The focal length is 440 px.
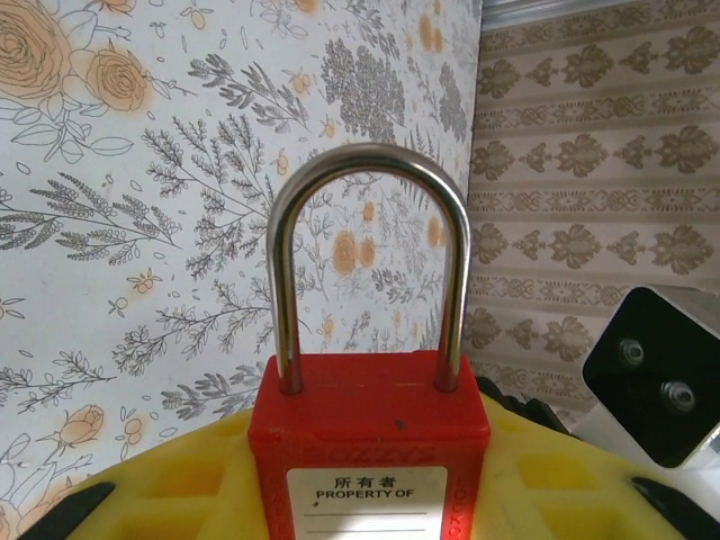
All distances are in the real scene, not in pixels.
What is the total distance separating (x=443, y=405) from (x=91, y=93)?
0.207 m

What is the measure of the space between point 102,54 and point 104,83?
0.042 ft

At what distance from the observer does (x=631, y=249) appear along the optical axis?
62.9 cm

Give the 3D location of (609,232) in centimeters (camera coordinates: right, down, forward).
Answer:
(36.3, -5.7, 64.5)

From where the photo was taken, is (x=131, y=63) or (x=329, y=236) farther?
(x=329, y=236)

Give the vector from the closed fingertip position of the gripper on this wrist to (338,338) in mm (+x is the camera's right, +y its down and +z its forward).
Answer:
(-25, 25, 293)

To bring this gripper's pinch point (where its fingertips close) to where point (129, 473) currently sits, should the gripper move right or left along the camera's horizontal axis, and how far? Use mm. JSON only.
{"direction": "left", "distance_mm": 38}

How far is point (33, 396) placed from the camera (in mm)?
181

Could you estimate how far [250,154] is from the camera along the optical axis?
0.281m

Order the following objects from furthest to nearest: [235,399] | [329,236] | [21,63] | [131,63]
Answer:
[329,236], [235,399], [131,63], [21,63]

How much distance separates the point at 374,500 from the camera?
0.248 ft

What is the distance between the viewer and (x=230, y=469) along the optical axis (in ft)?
0.226

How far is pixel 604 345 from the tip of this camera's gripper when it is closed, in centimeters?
9.1

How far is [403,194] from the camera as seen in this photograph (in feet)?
1.599

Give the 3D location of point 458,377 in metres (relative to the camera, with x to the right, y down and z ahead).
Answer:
(0.017, 0.020, 0.080)

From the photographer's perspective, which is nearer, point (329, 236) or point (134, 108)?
point (134, 108)

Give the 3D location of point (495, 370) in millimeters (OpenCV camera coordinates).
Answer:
(213, 161, 706)

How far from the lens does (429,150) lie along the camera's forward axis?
0.543 meters

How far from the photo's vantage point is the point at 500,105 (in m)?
0.739

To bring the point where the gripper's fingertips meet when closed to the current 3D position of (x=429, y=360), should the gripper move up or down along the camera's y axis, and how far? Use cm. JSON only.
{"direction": "up", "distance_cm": 1.7}

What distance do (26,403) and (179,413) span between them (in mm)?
79

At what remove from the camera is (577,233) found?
0.665 metres

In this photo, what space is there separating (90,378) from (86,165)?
97 millimetres

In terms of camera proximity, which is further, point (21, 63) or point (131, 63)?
point (131, 63)

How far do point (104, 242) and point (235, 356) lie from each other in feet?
0.363

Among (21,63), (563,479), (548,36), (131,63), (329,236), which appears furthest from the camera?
(548,36)
